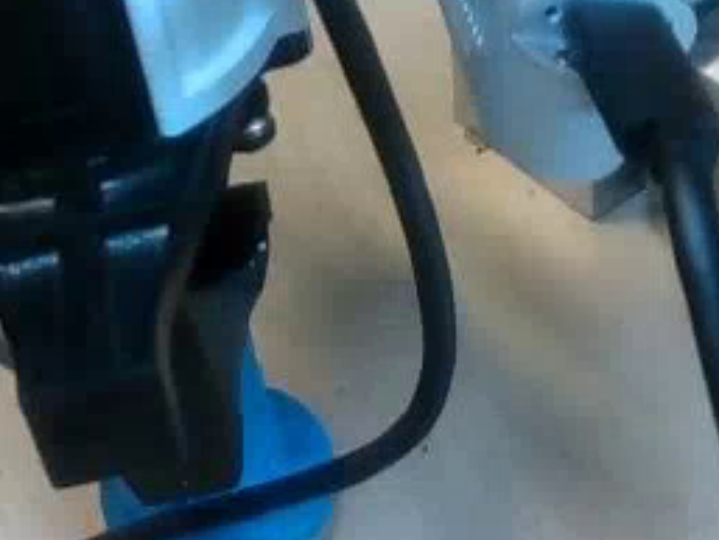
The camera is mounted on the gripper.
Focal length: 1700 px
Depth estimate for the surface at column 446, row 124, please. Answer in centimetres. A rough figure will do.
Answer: ~45 centimetres
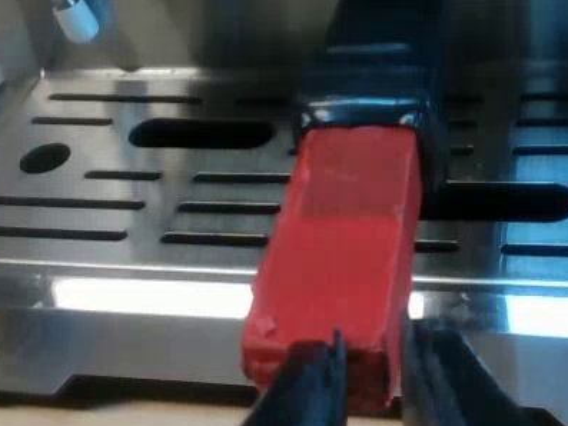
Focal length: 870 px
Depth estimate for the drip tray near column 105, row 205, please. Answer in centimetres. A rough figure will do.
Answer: ~32 centimetres
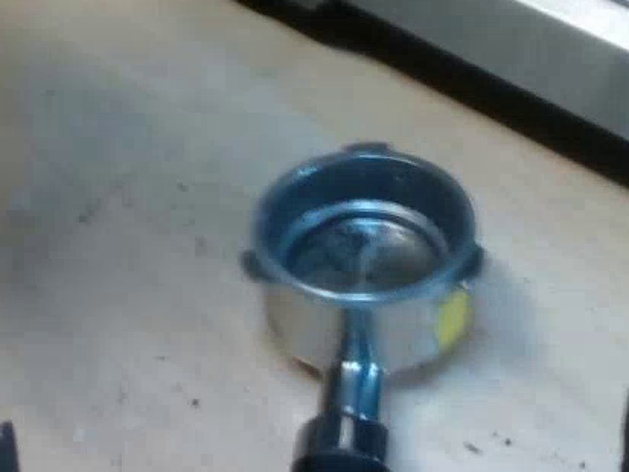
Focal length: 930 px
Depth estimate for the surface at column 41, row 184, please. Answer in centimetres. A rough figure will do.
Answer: ~31 centimetres
